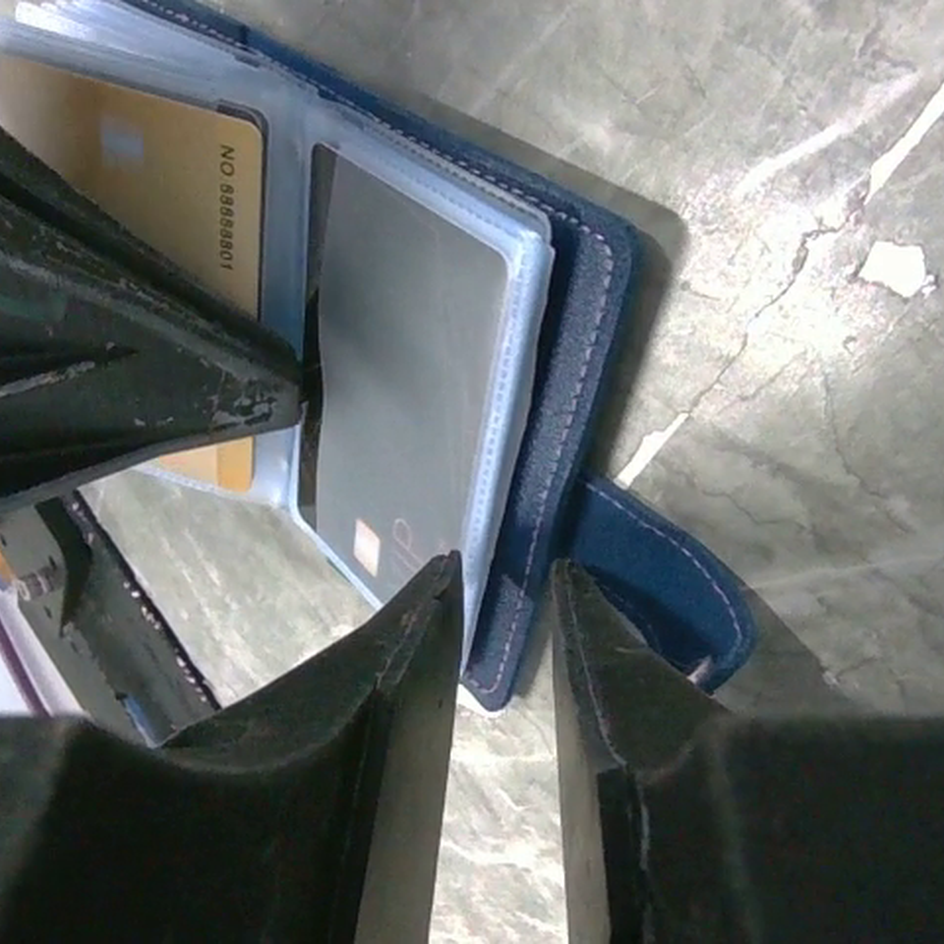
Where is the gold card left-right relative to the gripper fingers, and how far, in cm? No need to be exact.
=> 7 centimeters to the left
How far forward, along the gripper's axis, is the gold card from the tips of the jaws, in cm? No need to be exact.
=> 7 centimeters
